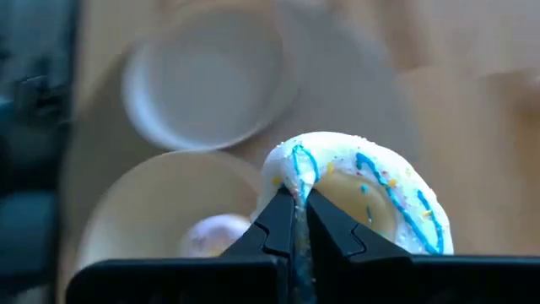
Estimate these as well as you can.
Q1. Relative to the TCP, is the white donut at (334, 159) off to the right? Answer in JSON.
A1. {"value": true}

